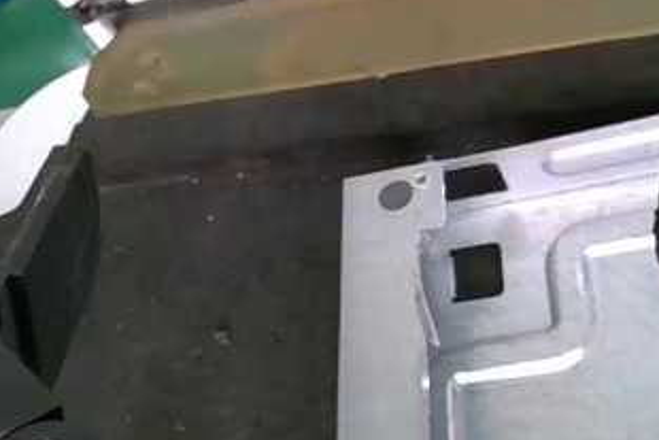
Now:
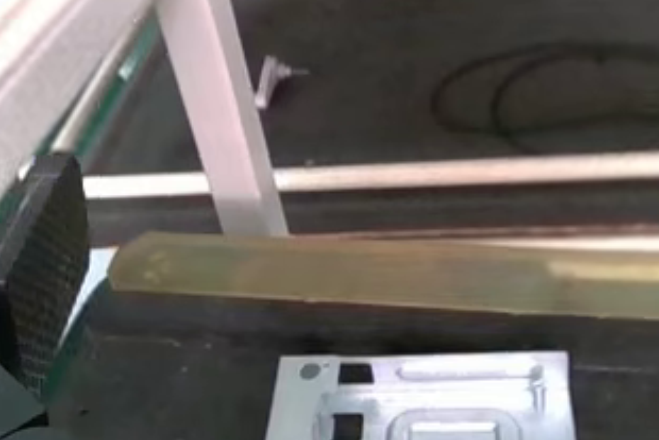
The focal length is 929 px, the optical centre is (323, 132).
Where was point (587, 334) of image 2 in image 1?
out of view
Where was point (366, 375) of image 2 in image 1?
[493, 180]
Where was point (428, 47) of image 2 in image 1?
out of view
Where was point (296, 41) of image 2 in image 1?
out of view
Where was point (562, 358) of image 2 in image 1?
out of view
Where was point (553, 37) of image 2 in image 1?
out of view
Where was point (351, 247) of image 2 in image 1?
out of view
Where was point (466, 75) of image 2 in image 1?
out of view
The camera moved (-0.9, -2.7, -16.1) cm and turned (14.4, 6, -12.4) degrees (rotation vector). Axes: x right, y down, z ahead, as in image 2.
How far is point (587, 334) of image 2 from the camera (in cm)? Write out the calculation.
Match in image 1: out of view, so can't triangulate
Estimated depth ≈ 38.6 cm
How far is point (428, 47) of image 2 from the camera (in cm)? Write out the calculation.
Match in image 1: out of view, so can't triangulate
Estimated depth ≈ 133.1 cm
